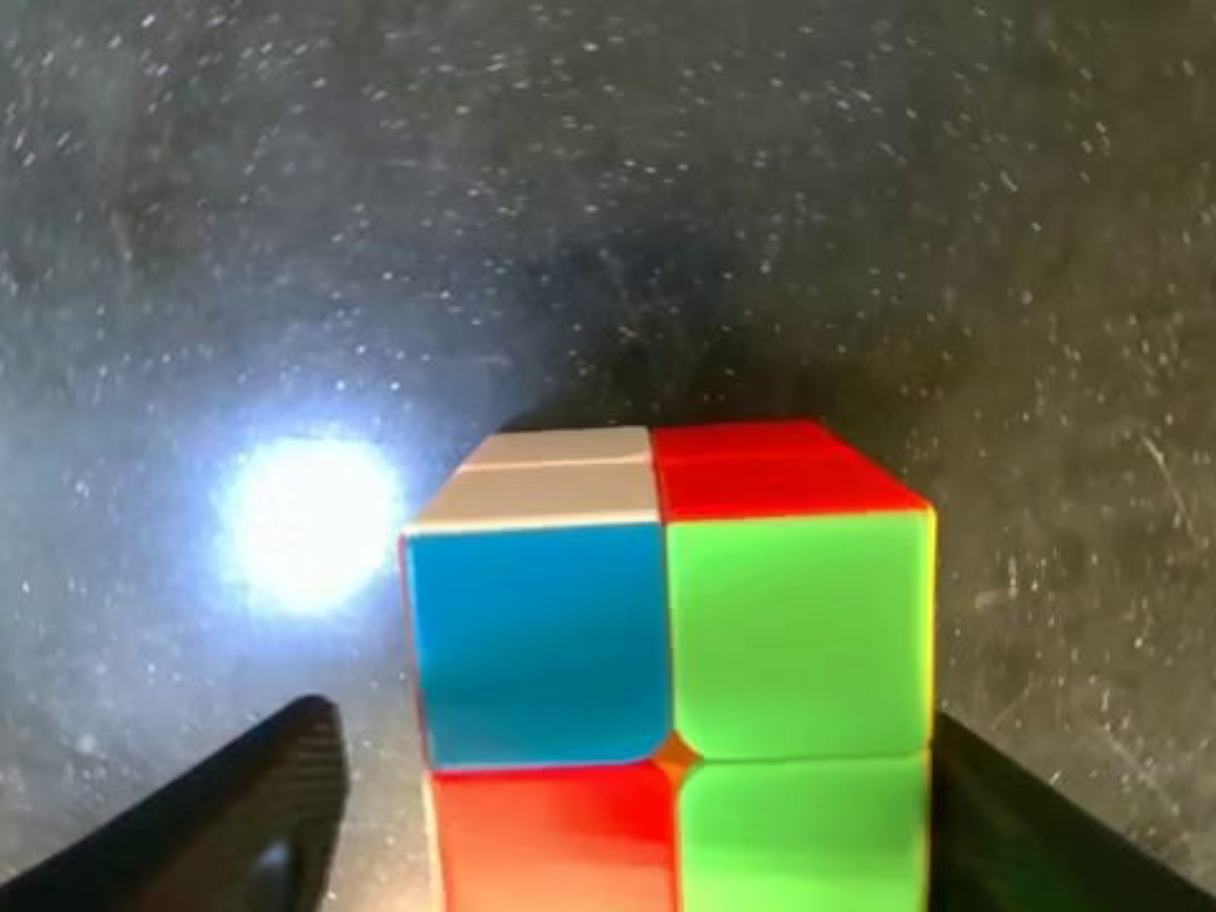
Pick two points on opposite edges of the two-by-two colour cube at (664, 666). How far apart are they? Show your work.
Real span: about 4.8 cm
Edges: (416, 666), (933, 666)
Apparent span = 933 - 416 = 517 px
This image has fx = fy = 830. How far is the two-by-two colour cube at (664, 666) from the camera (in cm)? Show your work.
Distance = focal length * real span / apparent span = 830 * 4.8 / 517 = 7.7 cm
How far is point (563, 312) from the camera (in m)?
0.119
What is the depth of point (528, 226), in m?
0.117
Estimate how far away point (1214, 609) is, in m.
0.124
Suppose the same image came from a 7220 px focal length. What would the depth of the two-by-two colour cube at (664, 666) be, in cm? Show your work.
Distance = focal length * real span / apparent span = 7220 * 4.8 / 517 = 67.0 cm
